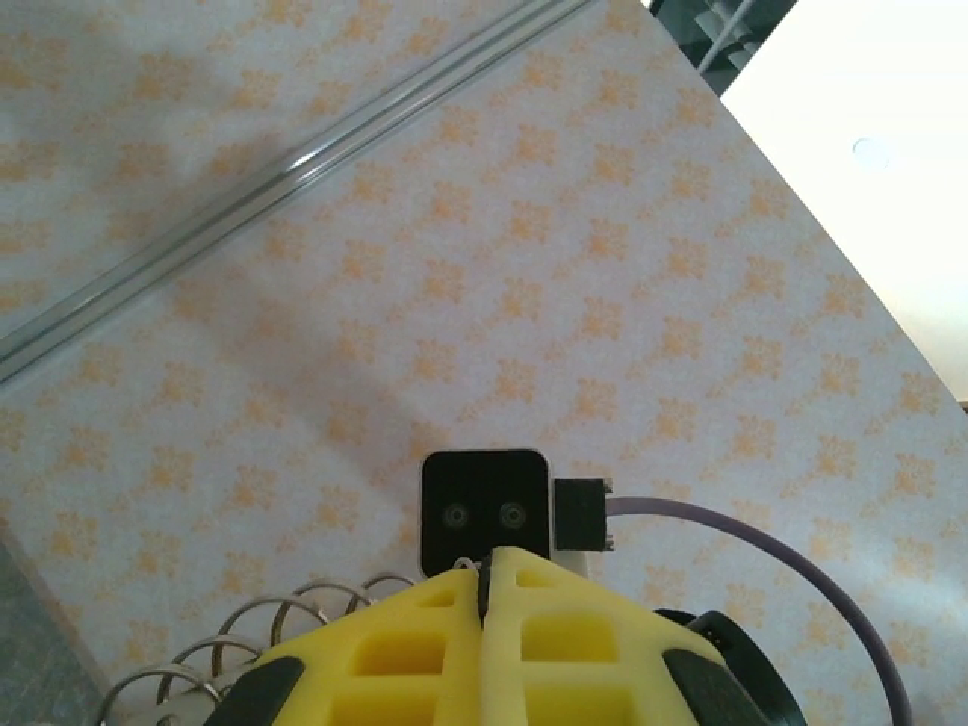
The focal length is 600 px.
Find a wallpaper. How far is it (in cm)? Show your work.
Position in the image: (569, 268)
Edge pixels: (108, 325), (931, 370)
Size in pixels = sqrt((931 - 108)**2 + (370 - 325)**2) = 824 px
Physical size ~ 94.9 cm
Depth = focal length * physical size / size in pixels = 600 * 94.9 / 824 = 69.1 cm
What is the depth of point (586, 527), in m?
0.188
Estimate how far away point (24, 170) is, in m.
0.464
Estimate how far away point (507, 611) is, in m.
0.073
